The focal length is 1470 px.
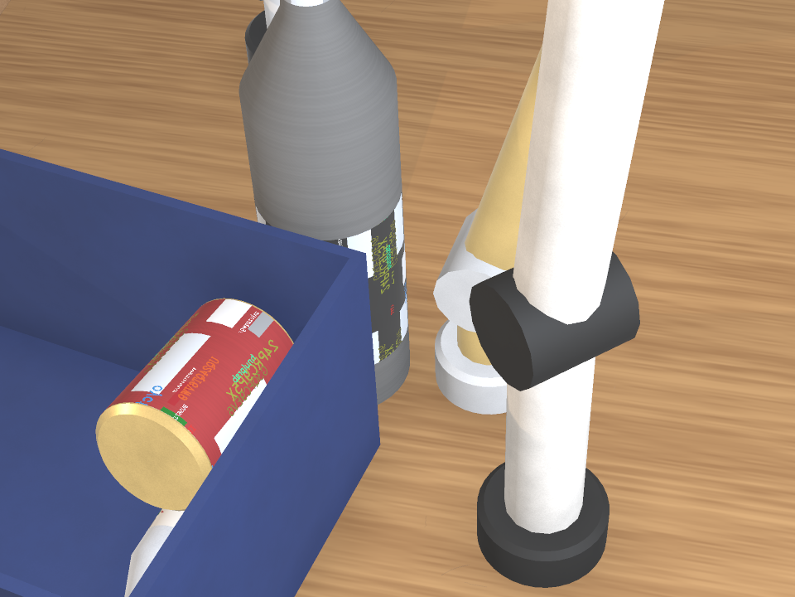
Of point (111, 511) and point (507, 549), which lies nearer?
point (507, 549)

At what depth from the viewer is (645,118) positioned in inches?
45.27

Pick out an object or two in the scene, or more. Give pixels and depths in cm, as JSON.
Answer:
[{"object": "can", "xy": [190, 401], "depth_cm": 78.5}]

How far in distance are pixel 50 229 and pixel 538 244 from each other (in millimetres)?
367

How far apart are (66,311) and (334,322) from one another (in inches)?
9.91

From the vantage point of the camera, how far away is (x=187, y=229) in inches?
33.66

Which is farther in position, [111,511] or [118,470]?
[111,511]

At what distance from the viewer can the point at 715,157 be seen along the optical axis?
43.90 inches

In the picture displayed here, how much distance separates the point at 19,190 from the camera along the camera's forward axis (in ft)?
2.947

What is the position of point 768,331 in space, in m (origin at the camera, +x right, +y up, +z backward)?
(0.249, -0.022, -0.991)

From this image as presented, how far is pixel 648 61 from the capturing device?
593mm

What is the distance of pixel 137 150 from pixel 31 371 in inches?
9.16

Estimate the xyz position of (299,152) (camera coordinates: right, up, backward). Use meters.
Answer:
(-0.053, 0.079, -0.798)

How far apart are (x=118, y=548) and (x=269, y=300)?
17.6 centimetres

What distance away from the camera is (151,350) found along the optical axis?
37.76 inches

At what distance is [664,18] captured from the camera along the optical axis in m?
1.240

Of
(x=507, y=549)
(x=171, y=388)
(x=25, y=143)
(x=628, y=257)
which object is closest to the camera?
(x=171, y=388)

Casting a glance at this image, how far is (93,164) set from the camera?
1137 mm
